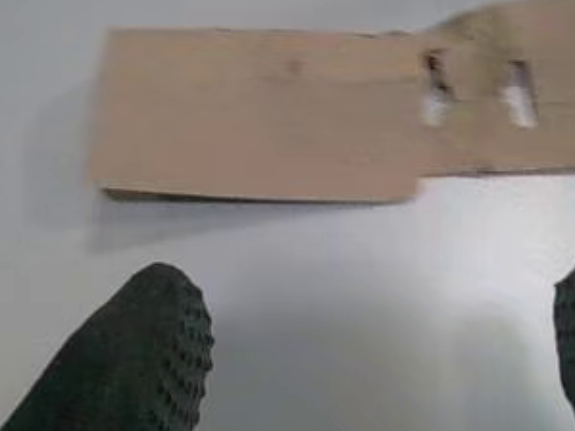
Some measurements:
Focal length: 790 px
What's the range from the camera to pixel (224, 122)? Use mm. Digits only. 215
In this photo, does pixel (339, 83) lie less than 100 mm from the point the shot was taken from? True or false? false
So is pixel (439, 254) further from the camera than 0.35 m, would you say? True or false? false
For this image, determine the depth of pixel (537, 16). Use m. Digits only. 0.223
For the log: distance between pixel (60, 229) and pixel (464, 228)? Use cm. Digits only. 10.3
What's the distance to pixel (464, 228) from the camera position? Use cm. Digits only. 18.4
